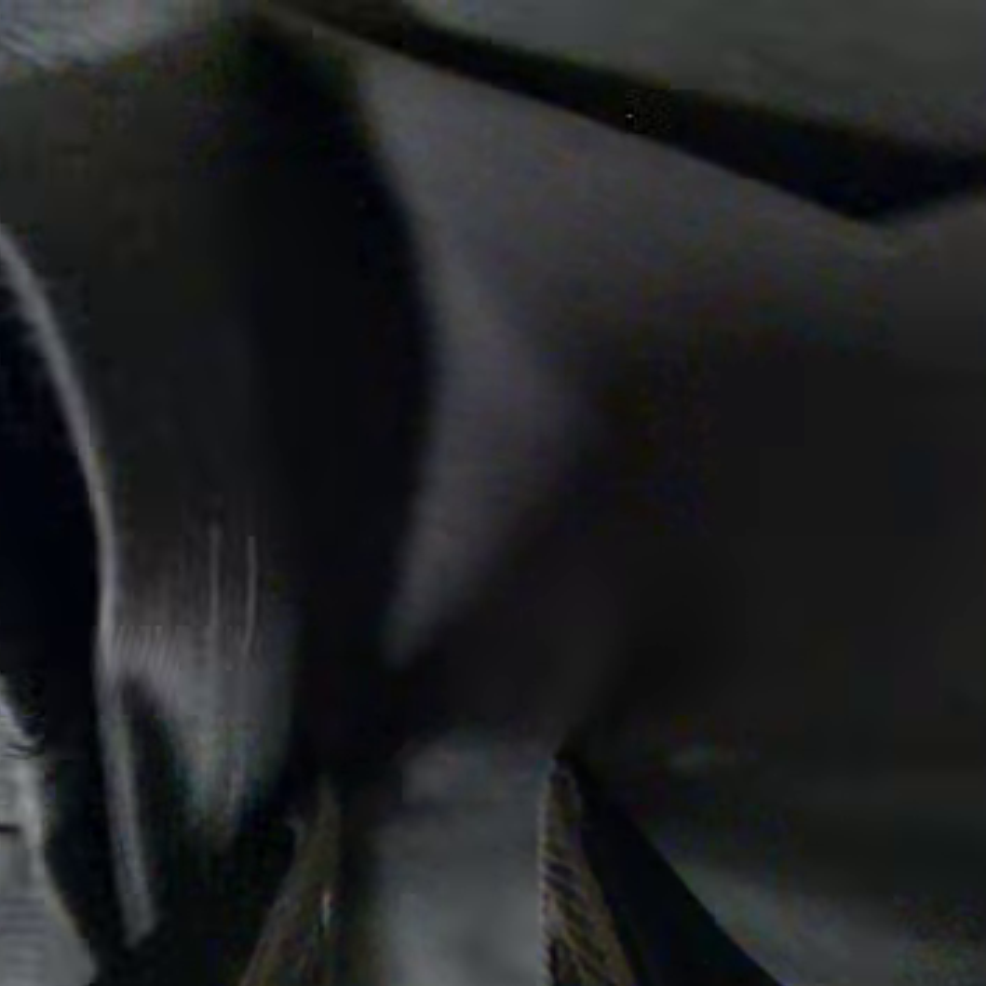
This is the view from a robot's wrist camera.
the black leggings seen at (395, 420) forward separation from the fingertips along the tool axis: 1.6 centimeters
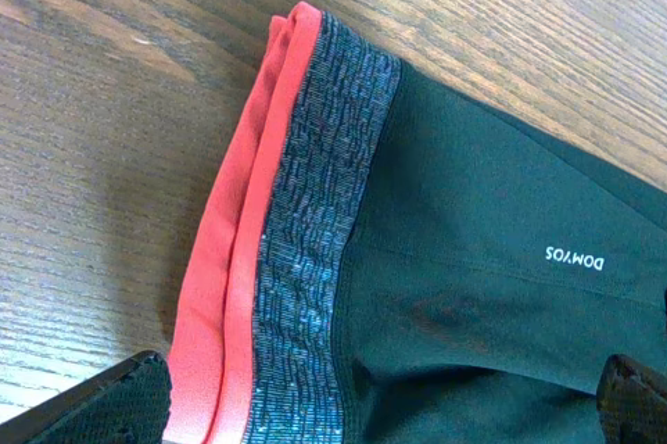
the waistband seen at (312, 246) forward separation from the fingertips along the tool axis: 8.5 centimeters
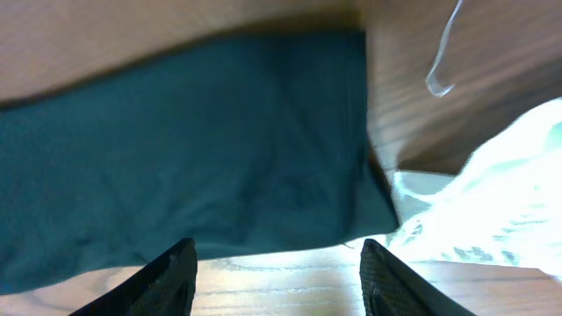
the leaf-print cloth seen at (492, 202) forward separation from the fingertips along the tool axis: 4.6 centimeters
